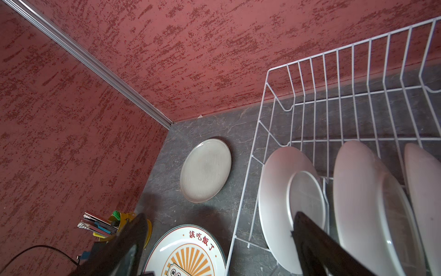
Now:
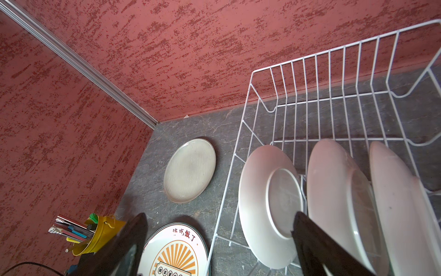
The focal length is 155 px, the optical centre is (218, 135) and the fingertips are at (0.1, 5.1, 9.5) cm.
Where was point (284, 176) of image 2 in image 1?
[305, 178]
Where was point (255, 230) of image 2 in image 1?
[276, 233]
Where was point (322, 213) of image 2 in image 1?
[350, 218]
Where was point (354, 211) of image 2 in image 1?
[386, 218]
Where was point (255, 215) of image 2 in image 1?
[275, 217]
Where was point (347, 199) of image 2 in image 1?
[378, 205]
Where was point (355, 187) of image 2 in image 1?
[384, 191]
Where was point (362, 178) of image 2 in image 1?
[393, 181]
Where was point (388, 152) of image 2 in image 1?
[424, 154]
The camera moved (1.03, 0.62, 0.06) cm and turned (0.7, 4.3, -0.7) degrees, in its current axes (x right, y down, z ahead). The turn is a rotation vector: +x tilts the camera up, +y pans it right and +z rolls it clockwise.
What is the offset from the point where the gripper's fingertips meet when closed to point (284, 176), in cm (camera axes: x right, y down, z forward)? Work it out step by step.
Match in image 1: (305, 178)
Lens distortion: small
Without the rotation = (305, 178) rotated by (-0.7, -4.3, 0.7) degrees = (290, 179)
Disparity in x = 290 - 284 = 6 px, too small to triangulate
Estimated depth ~ 27.3 cm
Right of the camera ~ 11.7 cm
Down from the camera ~ 6.7 cm
Offset = (right, down, depth) - fingertips = (11.7, 6.7, 27.3) - (0.1, 5.1, 9.5) = (11.6, 1.6, 17.8) cm
Would closing now pinch that exact spot? no
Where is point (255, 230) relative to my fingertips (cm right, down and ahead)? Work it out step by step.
Match in image 1: (276, 233)
Lens distortion: small
Without the rotation = (276, 233) rotated by (-0.7, -4.3, 0.7) degrees = (262, 234)
Disparity in x = 262 - 255 = 7 px, too small to triangulate
Estimated depth ~ 21.3 cm
Right of the camera ~ 5.2 cm
Down from the camera ~ 12.2 cm
Offset = (right, down, depth) - fingertips = (5.2, 12.2, 21.3) - (0.1, 5.1, 9.5) = (5.1, 7.1, 11.8) cm
Would closing now pinch that exact spot? no
